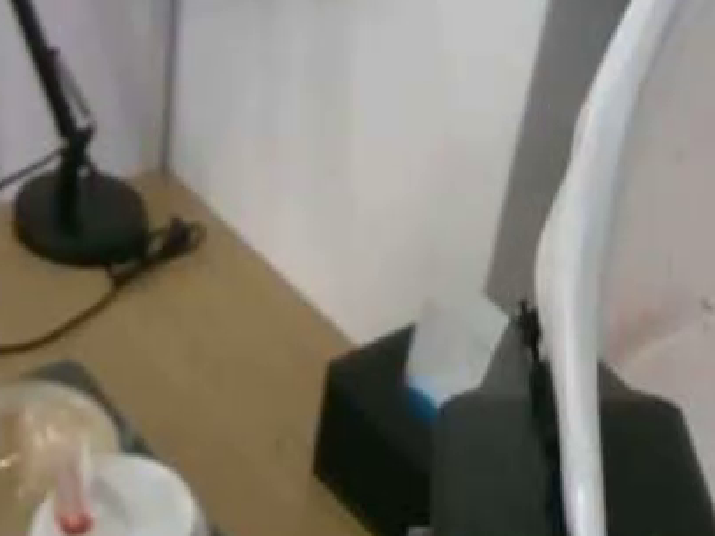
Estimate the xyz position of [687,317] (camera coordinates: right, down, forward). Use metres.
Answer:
(0.082, 0.009, 0.203)

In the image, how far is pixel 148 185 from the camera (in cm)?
116.7

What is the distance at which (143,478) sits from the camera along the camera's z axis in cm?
48.2

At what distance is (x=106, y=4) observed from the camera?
1.180m

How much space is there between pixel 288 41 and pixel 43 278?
0.331 m

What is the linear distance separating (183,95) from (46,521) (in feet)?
2.503

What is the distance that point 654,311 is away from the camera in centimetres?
19.9

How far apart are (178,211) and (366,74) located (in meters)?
0.331

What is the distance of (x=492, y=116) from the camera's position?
81.6cm

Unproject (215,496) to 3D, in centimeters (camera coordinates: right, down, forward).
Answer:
(-12.5, 15.5, 77.5)

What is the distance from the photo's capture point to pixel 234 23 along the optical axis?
1073 mm

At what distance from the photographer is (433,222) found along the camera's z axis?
888 mm

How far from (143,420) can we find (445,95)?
0.374 m

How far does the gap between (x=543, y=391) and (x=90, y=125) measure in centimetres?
96.4

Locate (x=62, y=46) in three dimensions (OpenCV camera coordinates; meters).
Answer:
(-0.404, -0.228, 1.275)

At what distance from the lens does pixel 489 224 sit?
836 millimetres

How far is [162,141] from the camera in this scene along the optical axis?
3.949 ft
